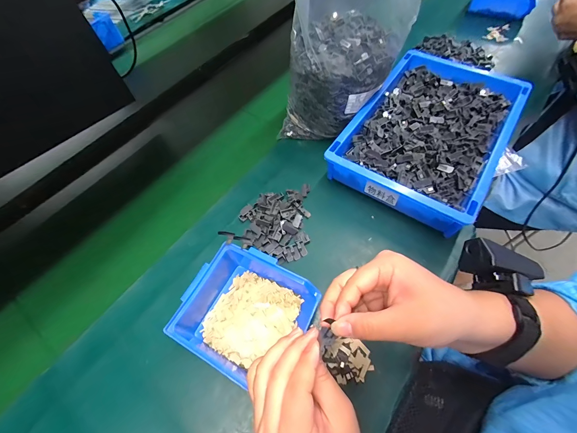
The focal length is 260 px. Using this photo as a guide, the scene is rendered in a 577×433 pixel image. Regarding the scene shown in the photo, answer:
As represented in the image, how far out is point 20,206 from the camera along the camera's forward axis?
1.637 ft

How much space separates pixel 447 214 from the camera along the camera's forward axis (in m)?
0.327

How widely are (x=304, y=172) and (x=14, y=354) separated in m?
0.473

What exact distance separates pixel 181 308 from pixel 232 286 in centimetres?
8.1

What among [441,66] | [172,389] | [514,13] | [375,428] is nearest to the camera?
[375,428]

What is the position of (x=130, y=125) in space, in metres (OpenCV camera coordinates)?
(-0.359, -0.206, 0.608)

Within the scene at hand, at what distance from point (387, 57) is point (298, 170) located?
0.207 metres

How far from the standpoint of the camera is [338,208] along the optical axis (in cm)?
42.2

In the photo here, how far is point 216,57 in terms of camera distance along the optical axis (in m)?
0.688

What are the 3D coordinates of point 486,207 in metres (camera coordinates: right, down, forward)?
(0.514, -0.022, 0.681)

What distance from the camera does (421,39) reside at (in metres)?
0.625

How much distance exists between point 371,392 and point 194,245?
303 millimetres

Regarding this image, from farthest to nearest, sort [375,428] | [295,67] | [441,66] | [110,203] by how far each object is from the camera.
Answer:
[110,203] > [441,66] > [295,67] > [375,428]

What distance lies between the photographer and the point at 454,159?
0.394 meters

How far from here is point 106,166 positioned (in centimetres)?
55.1

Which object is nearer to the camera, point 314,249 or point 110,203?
point 314,249

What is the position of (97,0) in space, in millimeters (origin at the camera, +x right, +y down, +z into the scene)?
(-701, -792, 987)

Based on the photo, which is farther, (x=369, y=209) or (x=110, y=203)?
(x=110, y=203)

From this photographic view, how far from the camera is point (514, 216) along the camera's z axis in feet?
2.116

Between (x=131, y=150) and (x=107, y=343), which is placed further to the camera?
(x=131, y=150)

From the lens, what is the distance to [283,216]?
39.9 centimetres

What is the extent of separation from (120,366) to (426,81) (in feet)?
2.141

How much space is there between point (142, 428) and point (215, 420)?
0.273 feet
